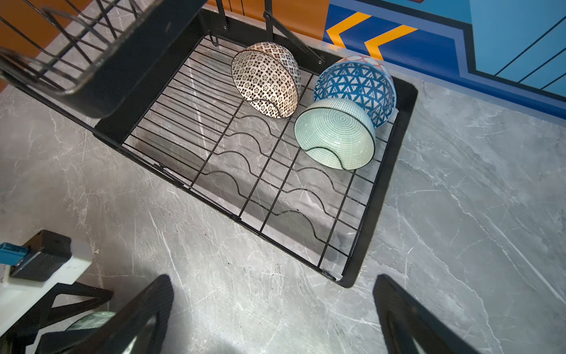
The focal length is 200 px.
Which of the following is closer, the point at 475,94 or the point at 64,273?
the point at 64,273

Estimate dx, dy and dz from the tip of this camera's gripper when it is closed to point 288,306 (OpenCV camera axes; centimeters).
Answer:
(1.8, 12.5, 18.0)

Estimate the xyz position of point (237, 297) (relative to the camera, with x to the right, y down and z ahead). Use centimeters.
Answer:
(-5.4, 16.7, 28.1)

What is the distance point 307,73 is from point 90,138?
420 millimetres

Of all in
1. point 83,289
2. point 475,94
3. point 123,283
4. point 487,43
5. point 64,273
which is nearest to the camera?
point 64,273

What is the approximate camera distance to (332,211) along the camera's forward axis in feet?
1.009

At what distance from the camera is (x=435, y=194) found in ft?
1.022

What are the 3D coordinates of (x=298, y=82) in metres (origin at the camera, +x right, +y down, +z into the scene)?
(0.031, -0.118, 0.281)

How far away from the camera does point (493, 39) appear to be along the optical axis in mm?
317

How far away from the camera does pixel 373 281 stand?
0.279 metres

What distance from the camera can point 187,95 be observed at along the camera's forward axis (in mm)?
387

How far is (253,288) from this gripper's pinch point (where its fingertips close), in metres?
0.219

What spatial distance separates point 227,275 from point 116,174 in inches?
10.08

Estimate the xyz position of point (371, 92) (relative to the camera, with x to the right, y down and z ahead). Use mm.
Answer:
(121, -94, 252)

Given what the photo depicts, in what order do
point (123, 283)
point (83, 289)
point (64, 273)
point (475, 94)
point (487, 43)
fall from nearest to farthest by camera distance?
point (64, 273) < point (83, 289) < point (123, 283) < point (487, 43) < point (475, 94)

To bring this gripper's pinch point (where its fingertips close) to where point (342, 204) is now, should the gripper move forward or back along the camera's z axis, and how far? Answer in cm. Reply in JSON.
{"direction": "forward", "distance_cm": 20.3}

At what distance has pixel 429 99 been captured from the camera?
364 mm

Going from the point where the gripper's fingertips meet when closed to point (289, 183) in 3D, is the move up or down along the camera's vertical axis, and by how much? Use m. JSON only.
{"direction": "up", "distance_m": 0.032}

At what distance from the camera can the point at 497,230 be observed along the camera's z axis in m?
0.292

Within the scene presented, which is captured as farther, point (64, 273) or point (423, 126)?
point (423, 126)

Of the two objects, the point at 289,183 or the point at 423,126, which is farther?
the point at 423,126

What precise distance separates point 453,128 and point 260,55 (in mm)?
347

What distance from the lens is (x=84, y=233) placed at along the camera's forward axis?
0.318 metres

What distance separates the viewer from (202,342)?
26.7cm

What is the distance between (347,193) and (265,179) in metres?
0.130

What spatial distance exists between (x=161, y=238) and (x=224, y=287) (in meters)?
0.122

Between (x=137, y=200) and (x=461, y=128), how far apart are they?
1.849 feet
